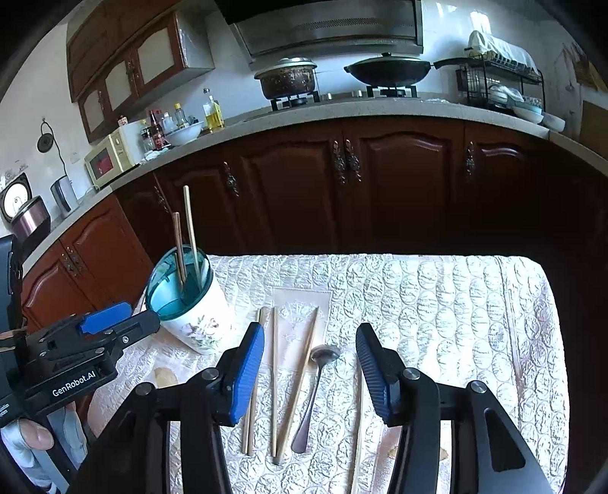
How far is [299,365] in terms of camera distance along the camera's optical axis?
30.4 cm

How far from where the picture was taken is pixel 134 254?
1091 millimetres

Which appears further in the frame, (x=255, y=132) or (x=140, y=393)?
(x=255, y=132)

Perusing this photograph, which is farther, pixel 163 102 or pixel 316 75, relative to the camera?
pixel 163 102

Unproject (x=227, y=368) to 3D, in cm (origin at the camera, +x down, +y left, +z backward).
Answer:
(4.0, 3.2, -8.6)

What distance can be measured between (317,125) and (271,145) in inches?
6.69

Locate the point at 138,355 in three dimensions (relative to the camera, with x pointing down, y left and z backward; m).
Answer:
(0.168, 0.329, -0.352)

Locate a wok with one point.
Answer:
[387, 70]

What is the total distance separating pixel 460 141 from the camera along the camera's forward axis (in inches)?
21.15

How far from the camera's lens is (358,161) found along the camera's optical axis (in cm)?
67.5

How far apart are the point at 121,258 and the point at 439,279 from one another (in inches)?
55.02

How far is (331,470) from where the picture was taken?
7.40 inches

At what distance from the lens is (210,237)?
3.322 ft

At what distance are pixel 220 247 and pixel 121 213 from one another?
65.4cm

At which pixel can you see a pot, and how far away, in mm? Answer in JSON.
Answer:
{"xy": [287, 77], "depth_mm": 642}

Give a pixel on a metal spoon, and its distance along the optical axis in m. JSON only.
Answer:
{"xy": [315, 395], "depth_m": 0.266}

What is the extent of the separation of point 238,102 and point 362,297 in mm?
1299

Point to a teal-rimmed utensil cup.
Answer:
(189, 300)

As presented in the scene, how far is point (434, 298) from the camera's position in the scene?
1.010 feet

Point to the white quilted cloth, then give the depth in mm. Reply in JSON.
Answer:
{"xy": [436, 304], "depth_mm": 304}

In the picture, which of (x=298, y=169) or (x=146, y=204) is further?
(x=146, y=204)

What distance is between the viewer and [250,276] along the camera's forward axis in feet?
1.35
